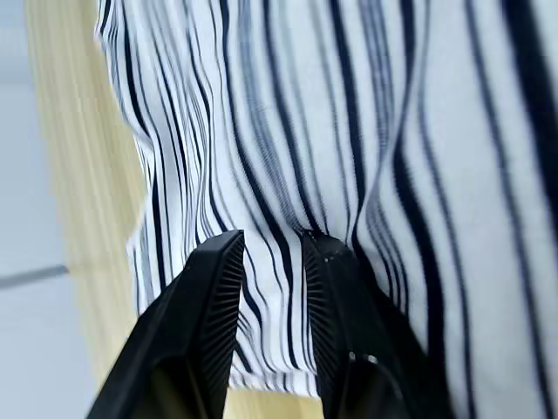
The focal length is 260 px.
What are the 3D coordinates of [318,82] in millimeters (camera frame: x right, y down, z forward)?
(11, -41, 76)

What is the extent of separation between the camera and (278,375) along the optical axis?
12.8 centimetres

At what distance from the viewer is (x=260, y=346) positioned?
5.19 inches

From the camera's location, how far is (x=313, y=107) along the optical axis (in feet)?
0.261

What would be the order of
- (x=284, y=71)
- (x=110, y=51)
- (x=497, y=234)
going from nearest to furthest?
(x=497, y=234)
(x=284, y=71)
(x=110, y=51)

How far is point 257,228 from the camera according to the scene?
0.367 feet

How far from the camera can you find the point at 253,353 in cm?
13.6

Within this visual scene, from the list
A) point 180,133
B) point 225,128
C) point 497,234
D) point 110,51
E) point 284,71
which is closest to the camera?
point 497,234

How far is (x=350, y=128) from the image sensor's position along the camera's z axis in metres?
0.074

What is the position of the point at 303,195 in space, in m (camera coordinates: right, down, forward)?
(0.008, -0.010, 0.092)

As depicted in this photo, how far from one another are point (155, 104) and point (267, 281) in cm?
14.4

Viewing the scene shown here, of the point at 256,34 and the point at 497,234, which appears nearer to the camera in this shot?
the point at 497,234

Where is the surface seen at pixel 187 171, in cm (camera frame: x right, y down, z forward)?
(-5.6, -3.2, 15.9)

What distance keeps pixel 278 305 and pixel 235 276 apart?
0.047 metres

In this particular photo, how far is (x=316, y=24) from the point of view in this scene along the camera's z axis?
0.072 metres

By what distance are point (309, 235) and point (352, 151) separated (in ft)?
0.100

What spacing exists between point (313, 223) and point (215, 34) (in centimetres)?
8.3

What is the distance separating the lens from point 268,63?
0.086 meters

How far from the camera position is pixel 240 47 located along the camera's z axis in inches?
3.67

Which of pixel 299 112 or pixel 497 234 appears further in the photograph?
pixel 299 112

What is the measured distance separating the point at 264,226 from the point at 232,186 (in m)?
0.023

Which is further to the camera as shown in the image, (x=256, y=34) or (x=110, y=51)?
(x=110, y=51)

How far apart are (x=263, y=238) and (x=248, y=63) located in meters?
0.065
